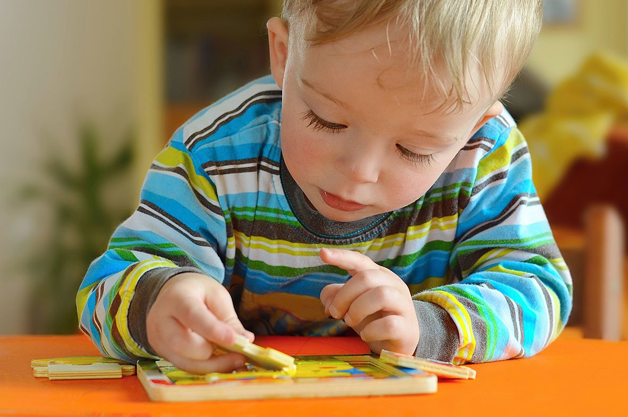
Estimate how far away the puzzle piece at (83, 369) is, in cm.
93.0
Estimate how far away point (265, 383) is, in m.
0.88
